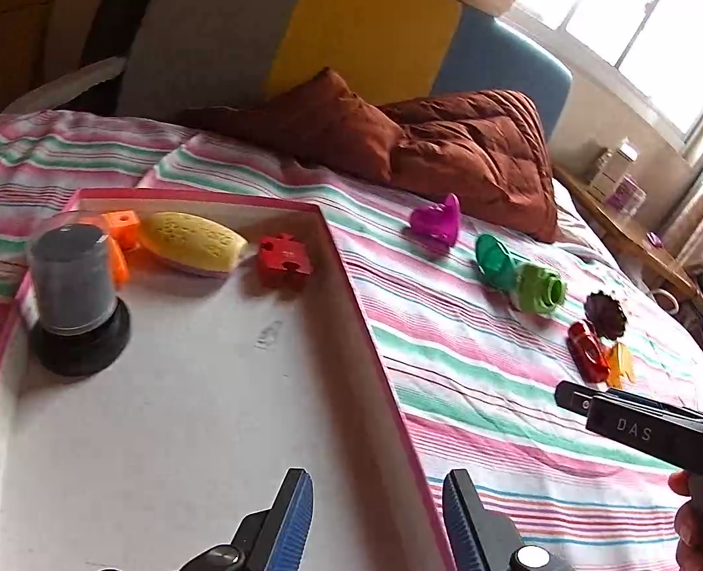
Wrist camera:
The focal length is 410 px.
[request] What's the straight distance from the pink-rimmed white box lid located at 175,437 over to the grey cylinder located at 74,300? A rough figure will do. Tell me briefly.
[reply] Straight line: 0.08 m.
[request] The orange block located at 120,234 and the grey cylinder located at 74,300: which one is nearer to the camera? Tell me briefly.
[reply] The nearer one is the grey cylinder.
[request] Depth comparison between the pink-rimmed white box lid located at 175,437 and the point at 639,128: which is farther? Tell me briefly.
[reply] My answer is the point at 639,128.
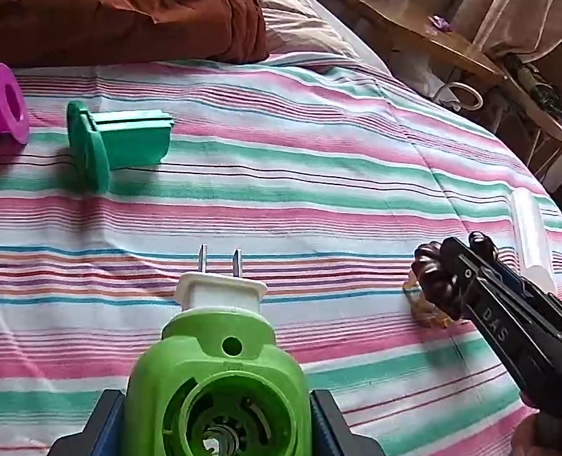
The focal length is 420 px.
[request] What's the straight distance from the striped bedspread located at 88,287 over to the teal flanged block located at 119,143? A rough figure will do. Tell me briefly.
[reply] Straight line: 0.09 m.
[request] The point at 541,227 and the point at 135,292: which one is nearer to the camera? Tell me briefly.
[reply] The nearer one is the point at 135,292.
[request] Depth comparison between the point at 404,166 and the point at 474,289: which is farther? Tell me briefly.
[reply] My answer is the point at 404,166.
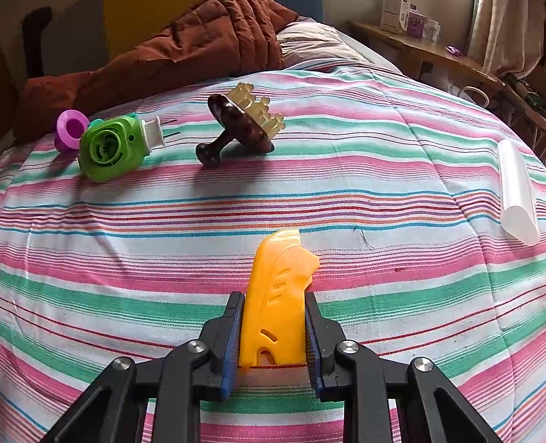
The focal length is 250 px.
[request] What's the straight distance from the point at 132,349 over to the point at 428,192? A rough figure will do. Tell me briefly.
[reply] Straight line: 0.23 m.
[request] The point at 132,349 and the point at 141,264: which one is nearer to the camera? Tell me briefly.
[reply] The nearer one is the point at 132,349.
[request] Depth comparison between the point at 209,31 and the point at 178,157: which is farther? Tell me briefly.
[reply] My answer is the point at 209,31.
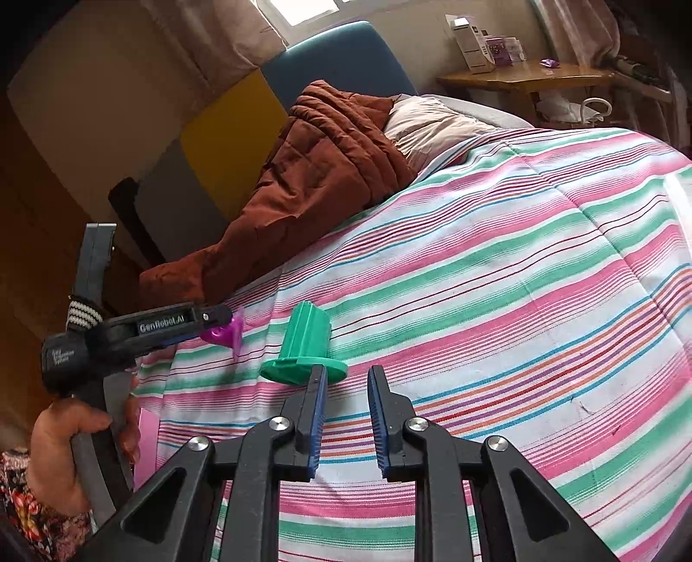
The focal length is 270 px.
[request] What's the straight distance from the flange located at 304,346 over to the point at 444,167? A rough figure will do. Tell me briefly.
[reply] Straight line: 0.29 m.
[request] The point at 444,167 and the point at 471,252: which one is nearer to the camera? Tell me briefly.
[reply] The nearer one is the point at 471,252.
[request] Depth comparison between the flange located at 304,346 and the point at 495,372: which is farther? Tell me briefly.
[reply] My answer is the flange located at 304,346.
